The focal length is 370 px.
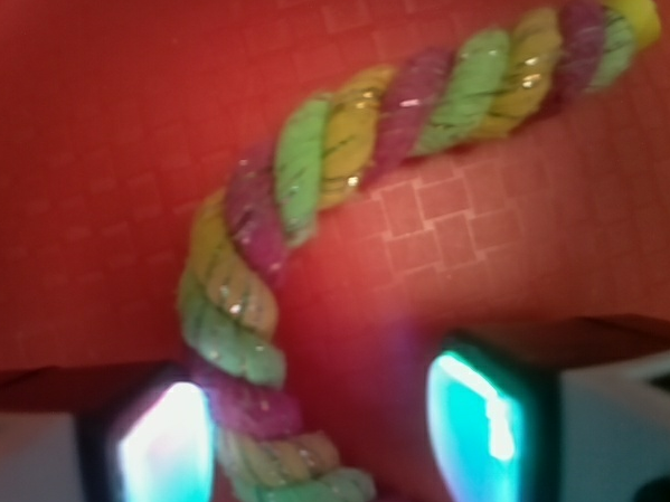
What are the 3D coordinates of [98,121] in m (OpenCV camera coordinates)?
(-0.051, -0.028, 0.075)

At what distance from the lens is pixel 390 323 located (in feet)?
0.25

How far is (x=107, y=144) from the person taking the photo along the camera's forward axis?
0.247ft

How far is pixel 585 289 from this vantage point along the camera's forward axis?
0.08 meters

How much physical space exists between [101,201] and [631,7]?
119 mm

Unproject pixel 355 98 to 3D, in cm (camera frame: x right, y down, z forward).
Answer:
(0.4, -2.8, 6.7)

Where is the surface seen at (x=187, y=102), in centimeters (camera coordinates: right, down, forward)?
(-3.1, -3.2, 7.6)

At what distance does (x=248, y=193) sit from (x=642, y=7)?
0.09 meters

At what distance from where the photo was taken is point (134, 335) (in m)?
0.07

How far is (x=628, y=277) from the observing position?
7.8 cm

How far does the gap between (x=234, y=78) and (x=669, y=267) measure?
0.342ft

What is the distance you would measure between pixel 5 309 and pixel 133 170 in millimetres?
44

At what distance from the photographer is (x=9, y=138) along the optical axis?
0.07 m

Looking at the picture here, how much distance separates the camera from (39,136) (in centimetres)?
7.5

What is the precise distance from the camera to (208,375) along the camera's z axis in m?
0.06

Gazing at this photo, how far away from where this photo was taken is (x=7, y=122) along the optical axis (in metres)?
0.07

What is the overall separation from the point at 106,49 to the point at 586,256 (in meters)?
0.11

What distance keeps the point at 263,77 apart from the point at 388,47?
0.03m
